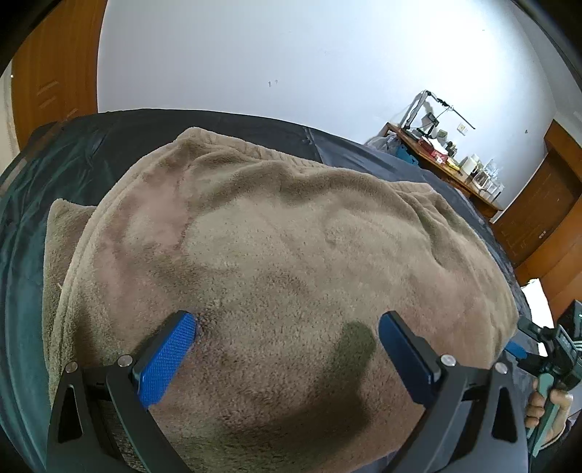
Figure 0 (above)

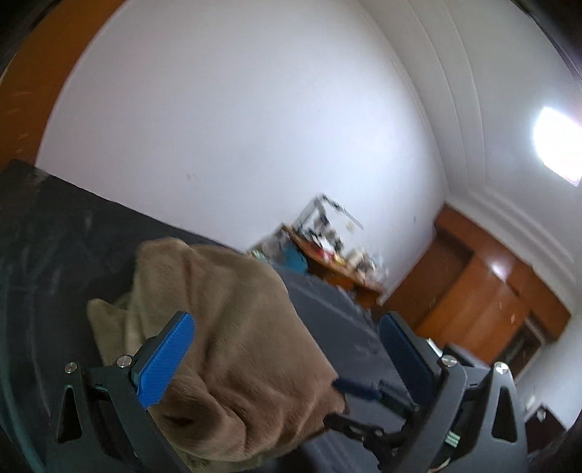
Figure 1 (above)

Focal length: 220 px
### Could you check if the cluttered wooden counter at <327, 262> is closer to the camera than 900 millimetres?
no

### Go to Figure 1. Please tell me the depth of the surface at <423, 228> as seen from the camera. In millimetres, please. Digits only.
3406

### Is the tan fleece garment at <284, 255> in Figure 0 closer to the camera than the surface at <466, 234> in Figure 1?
yes

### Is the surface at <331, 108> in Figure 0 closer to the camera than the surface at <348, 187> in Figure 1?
yes

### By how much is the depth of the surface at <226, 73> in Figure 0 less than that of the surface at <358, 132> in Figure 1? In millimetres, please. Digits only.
773

